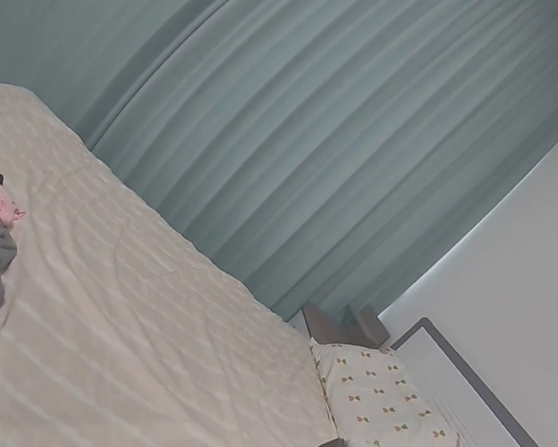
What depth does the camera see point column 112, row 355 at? 0.59 meters
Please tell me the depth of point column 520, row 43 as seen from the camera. 1.44 meters
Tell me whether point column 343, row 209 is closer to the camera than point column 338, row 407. no
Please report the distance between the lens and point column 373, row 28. 1.42 meters
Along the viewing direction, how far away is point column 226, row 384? 0.78 meters
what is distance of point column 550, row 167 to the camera 1.49 meters
